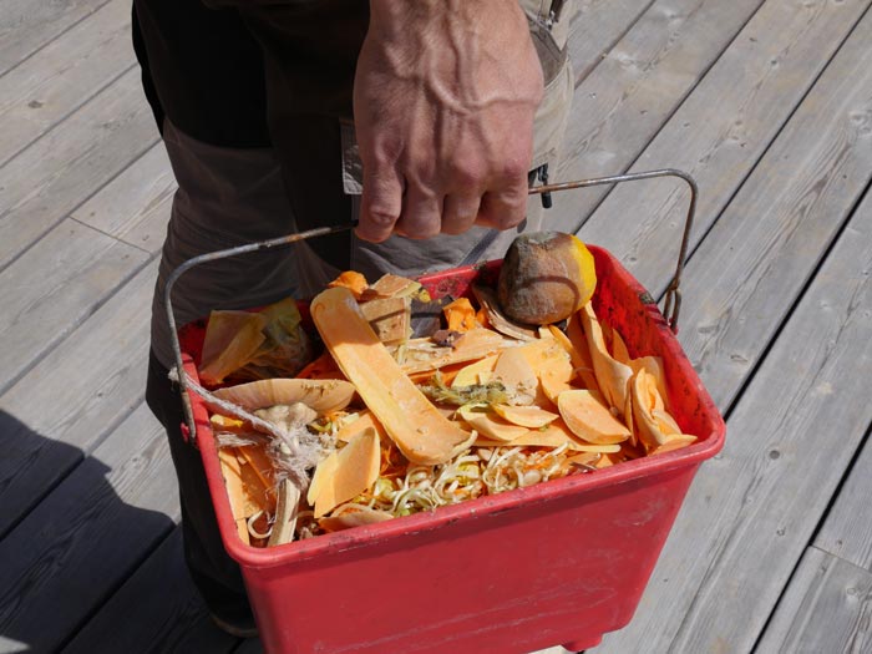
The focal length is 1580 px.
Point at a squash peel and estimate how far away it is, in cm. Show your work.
Location: (385, 383)
Edge pixels: (317, 297), (446, 460)
Size in the image = √((446 − 317)² + (460 − 297)²) = 208 px
Physical size ≈ 11.0 cm
Distance = focal length × physical size ÷ size in the image = 1580 × 11.0 ÷ 208 = 83.6 cm
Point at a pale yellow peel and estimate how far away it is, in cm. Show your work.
Location: (348, 472)
Edge pixels: (315, 516), (378, 434)
Size in the image = √((378 − 315)² + (516 − 434)²) = 103 px
Physical size ≈ 5.3 cm
Distance = focal length × physical size ÷ size in the image = 1580 × 5.3 ÷ 103 = 81.3 cm
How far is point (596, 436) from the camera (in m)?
0.826
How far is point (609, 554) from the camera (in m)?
0.852
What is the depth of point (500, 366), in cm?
86.7
